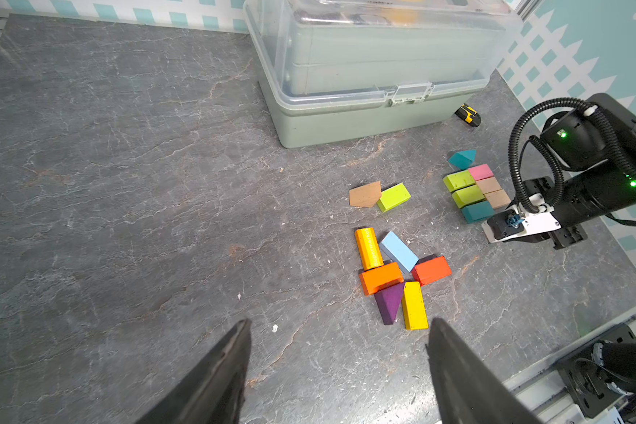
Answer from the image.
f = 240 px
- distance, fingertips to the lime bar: 14 in
